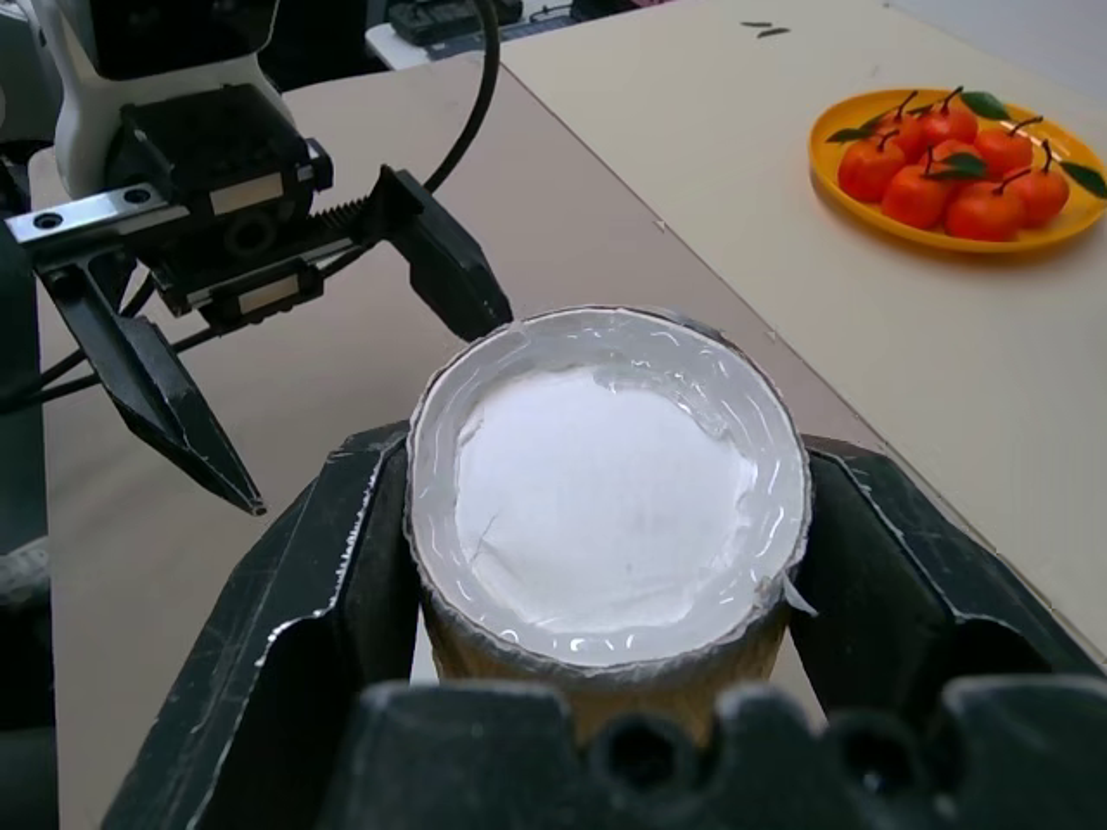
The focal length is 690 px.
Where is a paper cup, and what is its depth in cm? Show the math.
Position in the image: (609, 483)
Edges: (409, 523), (808, 523)
Span in pixels = 808 - 409 = 399 px
Real span ~ 4.6 cm
Distance from the camera = focal length * real span / span in pixels = 690 * 4.6 / 399 = 8.0 cm
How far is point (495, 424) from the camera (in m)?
0.091
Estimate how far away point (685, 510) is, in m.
0.082
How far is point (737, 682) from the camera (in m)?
0.077
